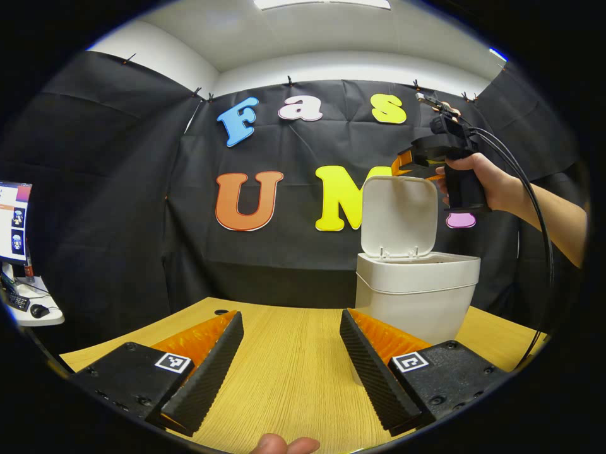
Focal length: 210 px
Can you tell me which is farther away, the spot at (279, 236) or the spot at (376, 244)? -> The spot at (279, 236).
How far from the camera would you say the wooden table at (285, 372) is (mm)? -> ~301 millimetres.
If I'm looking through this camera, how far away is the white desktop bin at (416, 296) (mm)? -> ~220 millimetres.
